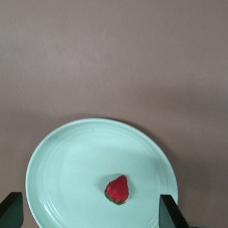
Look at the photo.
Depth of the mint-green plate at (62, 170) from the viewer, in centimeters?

Around 31.8 centimeters.

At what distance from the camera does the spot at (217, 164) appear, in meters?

That's 0.298 meters.

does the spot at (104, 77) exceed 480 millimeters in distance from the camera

No

